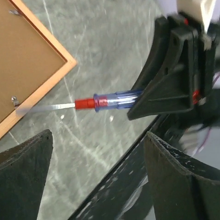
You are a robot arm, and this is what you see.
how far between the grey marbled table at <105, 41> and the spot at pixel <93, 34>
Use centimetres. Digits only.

3.3

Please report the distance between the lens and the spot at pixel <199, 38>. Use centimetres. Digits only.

18.8

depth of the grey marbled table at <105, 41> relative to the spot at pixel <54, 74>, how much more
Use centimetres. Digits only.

12.0

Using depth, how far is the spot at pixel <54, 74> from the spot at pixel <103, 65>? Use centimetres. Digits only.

13.0

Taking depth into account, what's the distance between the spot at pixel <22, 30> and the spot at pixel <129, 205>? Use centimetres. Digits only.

36.6

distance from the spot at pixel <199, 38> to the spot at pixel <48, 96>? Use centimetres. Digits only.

24.5

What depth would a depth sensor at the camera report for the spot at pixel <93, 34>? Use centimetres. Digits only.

43.5

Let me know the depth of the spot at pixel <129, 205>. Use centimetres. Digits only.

37.4

